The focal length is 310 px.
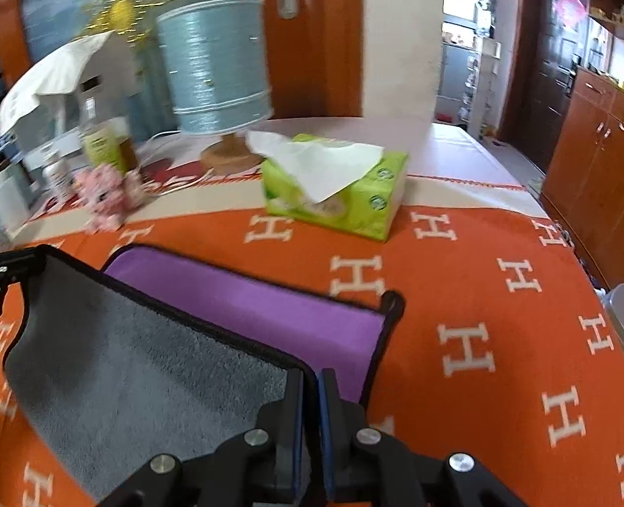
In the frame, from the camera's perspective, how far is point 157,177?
0.438m

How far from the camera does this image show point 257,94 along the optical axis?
351 mm

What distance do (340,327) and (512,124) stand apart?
10.661ft

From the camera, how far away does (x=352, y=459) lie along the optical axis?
0.066m

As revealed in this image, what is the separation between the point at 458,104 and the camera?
2.621m

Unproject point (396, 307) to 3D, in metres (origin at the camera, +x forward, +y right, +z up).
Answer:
(0.232, 0.067, -0.042)

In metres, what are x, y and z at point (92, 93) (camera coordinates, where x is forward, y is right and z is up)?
(0.305, -0.309, 0.246)

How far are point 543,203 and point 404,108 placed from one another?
1.731 m

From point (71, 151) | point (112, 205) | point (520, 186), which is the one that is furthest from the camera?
point (71, 151)

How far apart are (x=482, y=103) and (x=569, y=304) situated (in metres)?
2.822

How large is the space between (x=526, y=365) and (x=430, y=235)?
0.163 metres

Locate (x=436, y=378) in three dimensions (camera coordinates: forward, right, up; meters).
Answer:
(0.190, 0.090, -0.087)

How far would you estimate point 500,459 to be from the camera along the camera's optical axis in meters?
0.140

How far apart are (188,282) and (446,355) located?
0.226 meters

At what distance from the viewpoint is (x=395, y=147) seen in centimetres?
46.8

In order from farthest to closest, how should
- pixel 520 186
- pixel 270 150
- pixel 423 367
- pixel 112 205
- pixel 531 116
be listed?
pixel 531 116
pixel 520 186
pixel 112 205
pixel 270 150
pixel 423 367

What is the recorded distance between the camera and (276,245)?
0.297 m

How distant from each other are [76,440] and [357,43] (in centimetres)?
68.2

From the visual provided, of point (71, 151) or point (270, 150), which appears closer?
point (270, 150)

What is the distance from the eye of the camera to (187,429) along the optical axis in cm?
12.5

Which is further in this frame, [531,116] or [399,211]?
[531,116]

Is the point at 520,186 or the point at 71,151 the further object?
the point at 71,151

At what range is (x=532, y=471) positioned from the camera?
0.127 metres
